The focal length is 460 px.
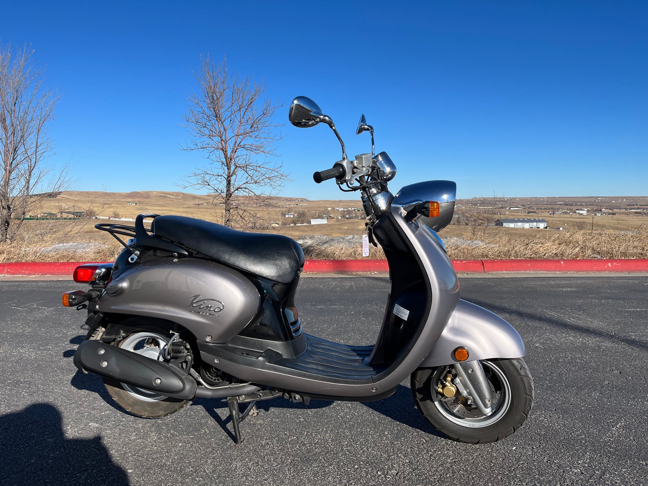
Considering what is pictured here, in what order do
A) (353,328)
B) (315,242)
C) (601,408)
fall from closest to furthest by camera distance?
(601,408)
(353,328)
(315,242)

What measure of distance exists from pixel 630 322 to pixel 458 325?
3.94 meters

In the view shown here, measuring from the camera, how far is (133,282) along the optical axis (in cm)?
261

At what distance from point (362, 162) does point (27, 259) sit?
9147 mm

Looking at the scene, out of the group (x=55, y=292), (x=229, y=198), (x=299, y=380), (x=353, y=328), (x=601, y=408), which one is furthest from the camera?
(x=229, y=198)

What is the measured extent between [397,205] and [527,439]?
1.54 m

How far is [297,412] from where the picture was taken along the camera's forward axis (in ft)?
10.00

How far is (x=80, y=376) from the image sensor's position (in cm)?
364

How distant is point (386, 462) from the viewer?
96.7 inches

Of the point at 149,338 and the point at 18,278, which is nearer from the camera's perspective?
the point at 149,338

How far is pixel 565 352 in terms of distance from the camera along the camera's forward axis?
4223 millimetres

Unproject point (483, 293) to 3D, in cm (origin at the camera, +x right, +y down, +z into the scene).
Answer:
(239, 76, 697)

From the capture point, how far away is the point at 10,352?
4.16 m

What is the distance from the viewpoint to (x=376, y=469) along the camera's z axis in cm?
238

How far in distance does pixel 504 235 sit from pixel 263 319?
1039 cm

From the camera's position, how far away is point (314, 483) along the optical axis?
227cm

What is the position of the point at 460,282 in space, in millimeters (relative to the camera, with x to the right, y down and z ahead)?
(2369, 692, 8047)

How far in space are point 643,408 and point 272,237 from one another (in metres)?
2.68

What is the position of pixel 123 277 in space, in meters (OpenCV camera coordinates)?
(-1.14, 0.20, 2.64)

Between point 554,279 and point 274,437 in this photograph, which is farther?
point 554,279

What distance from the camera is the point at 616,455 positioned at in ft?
8.16

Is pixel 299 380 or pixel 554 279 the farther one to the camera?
pixel 554 279

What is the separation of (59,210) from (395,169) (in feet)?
42.6
